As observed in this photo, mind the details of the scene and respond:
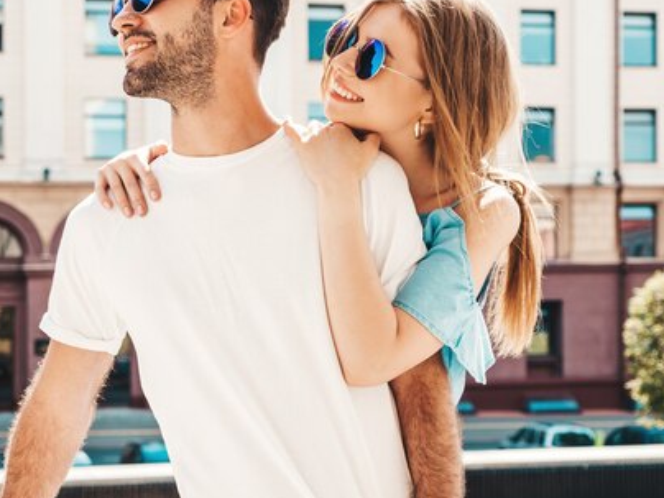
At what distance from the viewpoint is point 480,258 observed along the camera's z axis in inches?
110

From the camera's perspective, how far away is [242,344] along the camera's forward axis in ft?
8.60

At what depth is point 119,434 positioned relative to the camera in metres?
33.4

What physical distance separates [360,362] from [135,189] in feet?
2.06

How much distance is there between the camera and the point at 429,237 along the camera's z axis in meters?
2.78

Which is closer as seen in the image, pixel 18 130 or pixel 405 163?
pixel 405 163

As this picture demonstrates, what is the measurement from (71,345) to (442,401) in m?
0.83

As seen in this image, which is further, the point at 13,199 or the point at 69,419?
the point at 13,199

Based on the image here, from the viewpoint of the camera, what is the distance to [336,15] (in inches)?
1510

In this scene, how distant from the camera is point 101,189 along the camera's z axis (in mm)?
2891

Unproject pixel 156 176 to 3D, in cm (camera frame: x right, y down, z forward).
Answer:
(-38, -16, 285)

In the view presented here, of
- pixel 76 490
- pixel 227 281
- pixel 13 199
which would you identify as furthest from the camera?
pixel 13 199

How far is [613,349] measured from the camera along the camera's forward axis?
127ft

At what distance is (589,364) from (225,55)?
3666 centimetres

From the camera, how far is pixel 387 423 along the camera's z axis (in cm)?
267

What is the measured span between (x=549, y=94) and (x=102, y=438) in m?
16.4

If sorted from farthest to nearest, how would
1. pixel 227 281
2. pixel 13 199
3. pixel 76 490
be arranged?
pixel 13 199
pixel 76 490
pixel 227 281

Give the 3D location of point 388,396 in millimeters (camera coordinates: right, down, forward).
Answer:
(116, 302, 2684)

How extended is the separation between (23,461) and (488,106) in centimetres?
128

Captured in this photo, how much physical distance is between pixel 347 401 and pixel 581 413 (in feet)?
118

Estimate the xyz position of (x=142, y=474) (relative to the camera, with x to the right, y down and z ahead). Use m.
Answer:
(-2.02, 2.39, 13.91)

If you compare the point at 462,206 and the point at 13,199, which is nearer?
the point at 462,206

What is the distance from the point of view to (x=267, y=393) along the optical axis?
2613 millimetres
